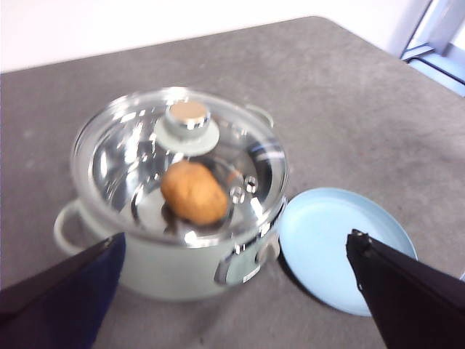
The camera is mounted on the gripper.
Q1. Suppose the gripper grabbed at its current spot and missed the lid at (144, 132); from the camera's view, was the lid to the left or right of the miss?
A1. Left.

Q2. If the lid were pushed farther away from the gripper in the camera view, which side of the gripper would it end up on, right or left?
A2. Left.

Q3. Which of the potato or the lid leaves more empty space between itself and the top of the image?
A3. The potato.

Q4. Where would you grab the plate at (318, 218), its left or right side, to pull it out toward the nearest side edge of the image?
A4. Right.

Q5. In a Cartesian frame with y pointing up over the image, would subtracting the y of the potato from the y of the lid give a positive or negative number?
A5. Positive.

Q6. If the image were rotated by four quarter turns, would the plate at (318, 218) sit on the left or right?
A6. Right.

